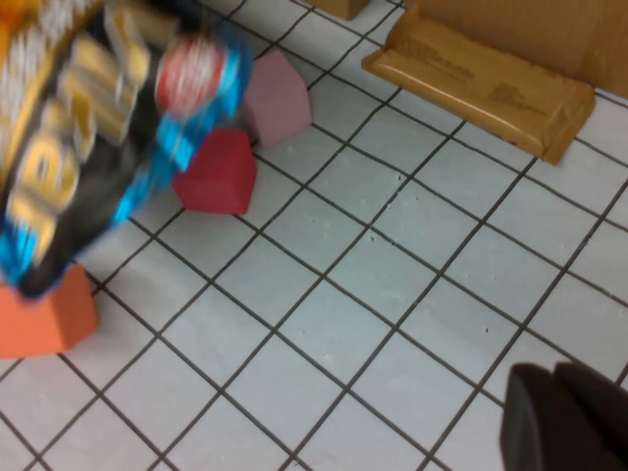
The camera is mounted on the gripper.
What's the camera depth reading for the pink block at (277, 93)? -> The depth is 0.343 m.
From the camera's point of view, is the red block at (217, 172) or the orange block at (44, 314) farther away? -> The red block is further.
How wide is the pink block at (277, 93), for grasping purposes? -> Maybe 0.041 m.
